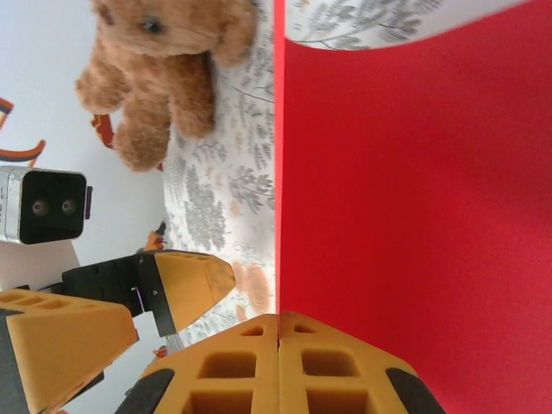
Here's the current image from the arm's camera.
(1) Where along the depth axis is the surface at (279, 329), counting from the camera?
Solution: Maybe 8.0 centimeters.
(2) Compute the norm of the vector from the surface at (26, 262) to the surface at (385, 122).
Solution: The distance is about 21.6 centimeters.
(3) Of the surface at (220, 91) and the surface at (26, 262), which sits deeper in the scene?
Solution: It would be the surface at (220, 91).
